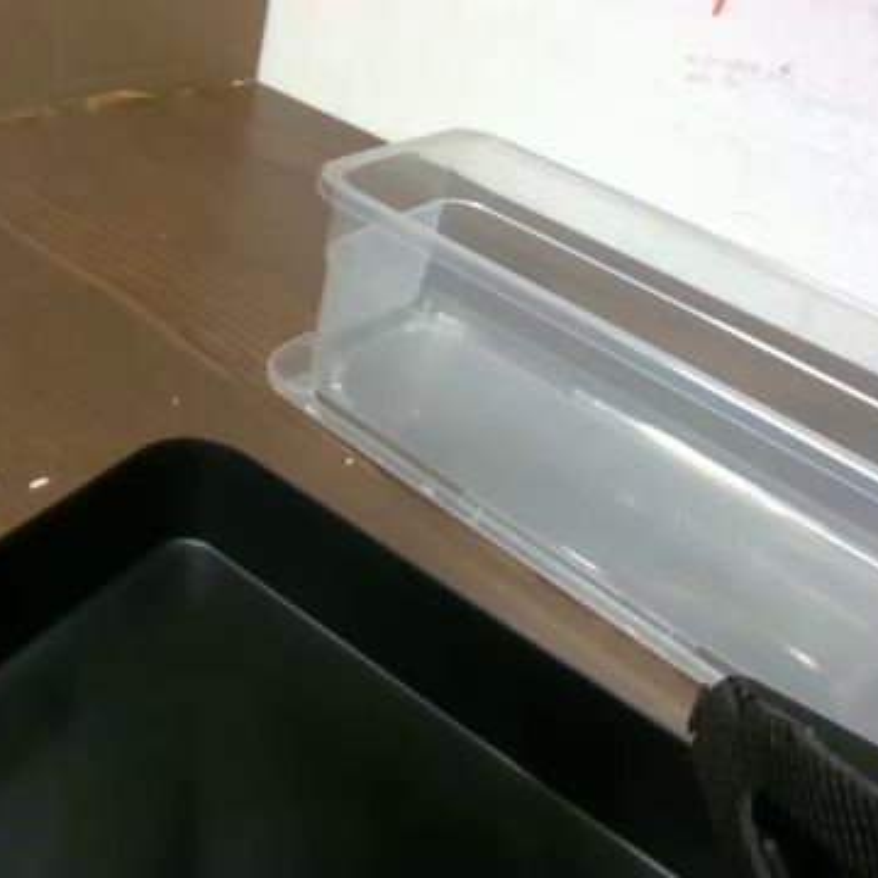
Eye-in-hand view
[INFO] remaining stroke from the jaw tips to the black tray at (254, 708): 10.8 cm
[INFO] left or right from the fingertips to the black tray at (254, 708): left
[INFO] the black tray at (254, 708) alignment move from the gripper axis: left: 2.1 cm, down: 10.6 cm
